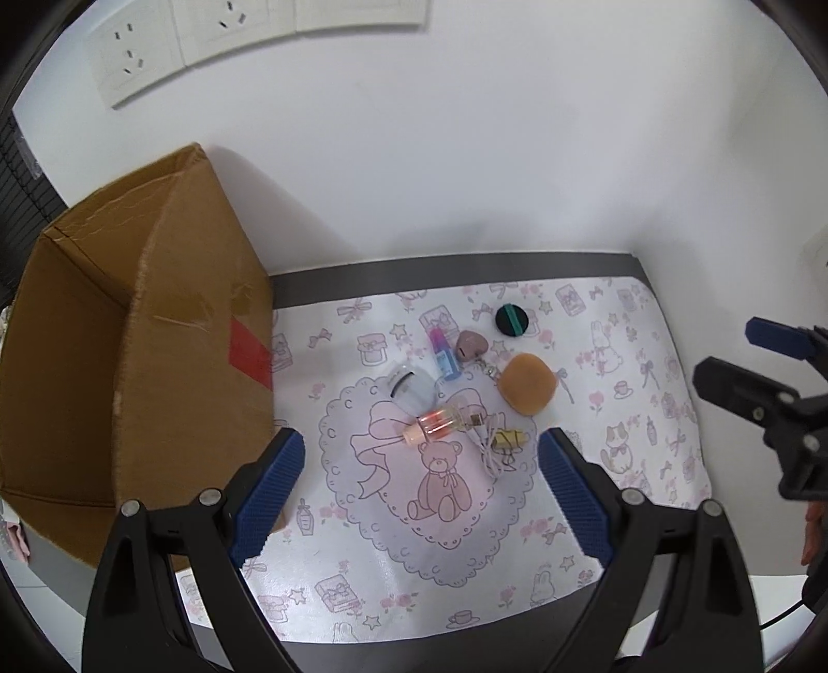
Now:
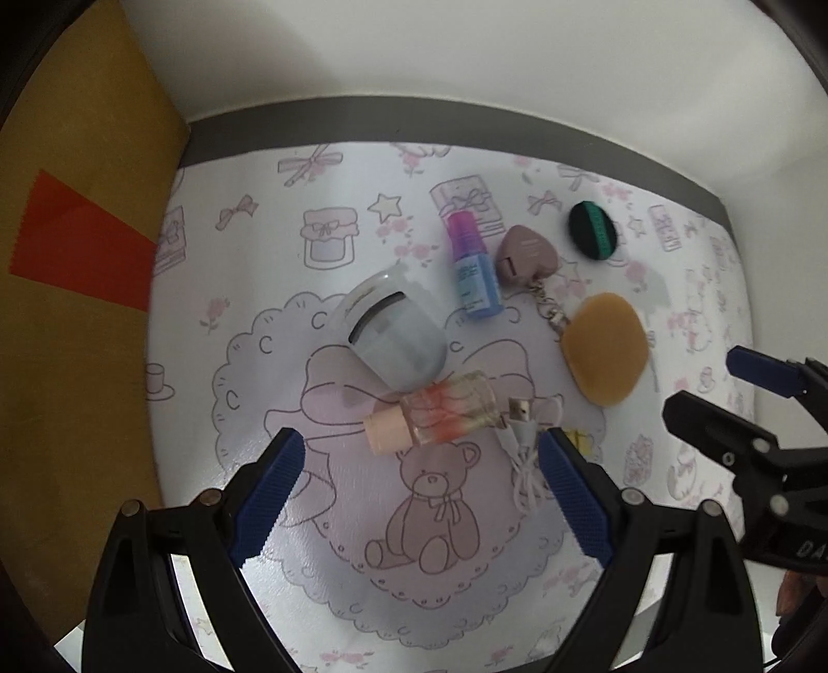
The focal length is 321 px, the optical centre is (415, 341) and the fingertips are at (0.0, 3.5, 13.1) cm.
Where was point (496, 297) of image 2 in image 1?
[456, 368]
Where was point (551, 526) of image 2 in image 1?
[514, 489]
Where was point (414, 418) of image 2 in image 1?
[425, 430]
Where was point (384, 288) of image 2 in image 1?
[404, 371]
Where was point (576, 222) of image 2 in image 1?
[499, 319]
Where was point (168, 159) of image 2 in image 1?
[268, 303]
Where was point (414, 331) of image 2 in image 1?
[420, 389]
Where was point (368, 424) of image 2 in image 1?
[405, 436]
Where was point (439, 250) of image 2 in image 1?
[427, 349]
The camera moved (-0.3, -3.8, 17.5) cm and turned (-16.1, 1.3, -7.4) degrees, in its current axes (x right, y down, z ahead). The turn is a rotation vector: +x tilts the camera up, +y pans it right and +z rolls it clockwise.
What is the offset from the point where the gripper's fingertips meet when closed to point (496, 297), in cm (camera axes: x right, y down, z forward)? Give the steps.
Match in image 1: (456, 368)
Lens distortion: small
With the camera's turn undone = (456, 368) rotated by (16.1, -1.3, 7.4) degrees = (451, 282)
Shift in x = 451 - 496 = -45 px
Pixels from centre = 451 - 415 = 36 px
Depth = (focal length * move right - pixels from centre * move ahead) / shift = (321 * (-0.3) - 36 * 17.5) / (-45) = (-96.3 - 630) / (-45) = -726.3 / (-45) = 16.1 cm
Right of the camera ~ 4.2 cm
Down from the camera ~ -2.3 cm
From the fingertips = (right, down, depth) - fingertips = (4.2, -2.3, 16.1) - (0.0, 3.5, 13.1) = (4.2, -5.8, 3.0) cm
Between the fingers? no
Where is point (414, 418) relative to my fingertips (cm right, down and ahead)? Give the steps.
Match in image 1: (425, 430)
Lens distortion: small
With the camera's turn undone = (425, 430) rotated by (16.1, -1.3, 7.4) degrees = (412, 338)
Shift in y = 338 - 418 = -80 px
Pixels from centre = 338 - 341 = -3 px
Depth = (focal length * move down - pixels from centre * move ahead) / shift = (321 * (-3.8) - (-3) * 17.5) / (-80) = (-1219.8 - (-52.5)) / (-80) = -1167.3 / (-80) = 14.6 cm
Right of the camera = (x - centre x) * depth / focal length = (414 - 415) * 14.6 / 321 = 0.0 cm
Down from the camera = (y - centre y) * depth / focal length = (418 - 341) * 14.6 / 321 = 3.5 cm
From the fingertips = (right, down, depth) - fingertips = (0.0, 3.5, 14.6) - (0.0, 3.5, 13.1) = (0.0, 0.0, 1.5) cm
Between the fingers? maybe
